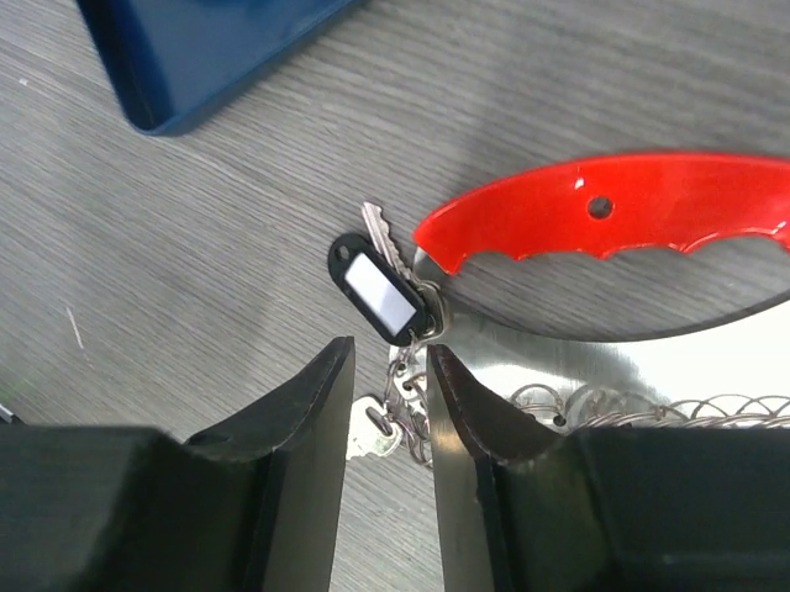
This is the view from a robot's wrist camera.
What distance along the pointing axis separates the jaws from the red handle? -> 26 mm.
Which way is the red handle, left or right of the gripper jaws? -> Right!
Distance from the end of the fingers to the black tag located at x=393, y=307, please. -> 24 mm in a straight line.
